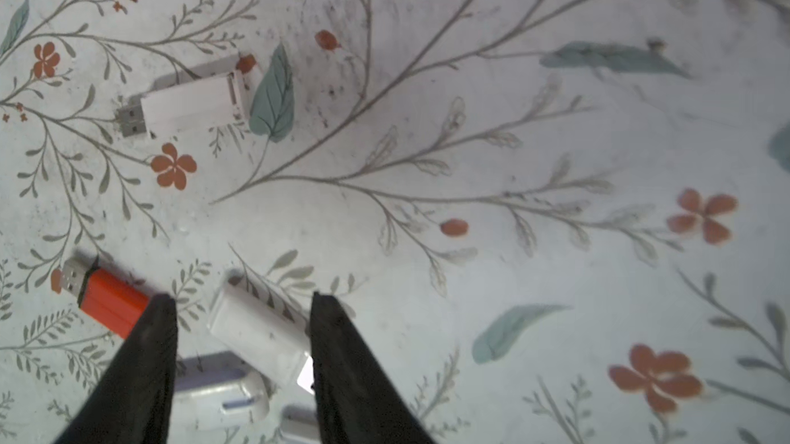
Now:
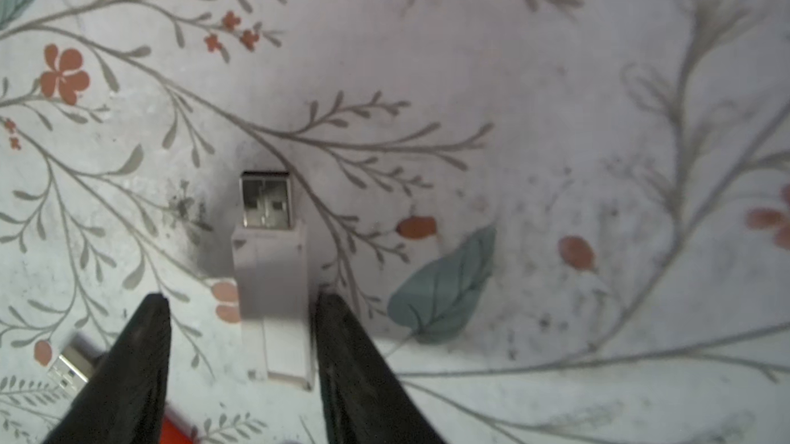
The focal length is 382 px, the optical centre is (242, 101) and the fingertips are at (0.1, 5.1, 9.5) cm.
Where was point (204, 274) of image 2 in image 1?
[144, 156]
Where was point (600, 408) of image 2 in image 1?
[386, 136]
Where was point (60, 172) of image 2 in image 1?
[51, 124]
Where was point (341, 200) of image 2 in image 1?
[203, 66]
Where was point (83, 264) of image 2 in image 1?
[73, 187]
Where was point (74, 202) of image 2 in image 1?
[62, 142]
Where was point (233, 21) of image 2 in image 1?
out of view
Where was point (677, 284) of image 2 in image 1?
[380, 34]
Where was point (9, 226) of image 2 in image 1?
[25, 181]
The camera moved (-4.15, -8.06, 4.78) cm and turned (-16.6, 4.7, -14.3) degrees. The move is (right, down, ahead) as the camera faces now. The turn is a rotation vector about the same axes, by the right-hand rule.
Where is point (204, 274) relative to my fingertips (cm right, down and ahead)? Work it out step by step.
Match in image 1: (144, 156)
Lens distortion: small
With the camera's turn undone = (144, 156) rotated by (16.6, -4.7, 14.3) degrees = (112, 15)
Shift in y = 15 - 274 = -259 px
Pixels from centre = 15 - 101 = -86 px
Depth = (focal length · move down - pixels from centre · move ahead) / shift = (382 · (-8.06) - (-86) · 4.78) / (-259) = (-3078.92 - (-411.08)) / (-259) = -2667.84 / (-259) = 10.3 cm
Right of the camera ≈ -1.0 cm
Down from the camera ≈ 4.3 cm
From the fingertips = (right, down, depth) - fingertips = (-1.0, 4.3, 10.3) - (0.1, 5.1, 9.5) = (-1.1, -0.8, 0.8) cm
Would closing now pinch that exact spot? maybe
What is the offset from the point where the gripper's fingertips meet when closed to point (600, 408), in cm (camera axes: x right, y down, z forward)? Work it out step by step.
Match in image 1: (386, 136)
Lens distortion: small
With the camera's turn undone = (386, 136) rotated by (16.6, -4.7, 14.3) degrees = (353, 56)
Shift in y = 56 - 408 = -352 px
Pixels from centre = 56 - 101 = -45 px
Depth = (focal length · move down - pixels from centre · move ahead) / shift = (382 · (-8.06) - (-45) · 4.78) / (-352) = (-3078.92 - (-215.1)) / (-352) = -2863.82 / (-352) = 8.1 cm
Right of the camera ≈ 7.6 cm
Down from the camera ≈ 6.1 cm
From the fingertips = (right, down, depth) - fingertips = (7.6, 6.1, 8.1) - (0.1, 5.1, 9.5) = (7.5, 1.0, -1.4) cm
Would closing now pinch that exact spot? no
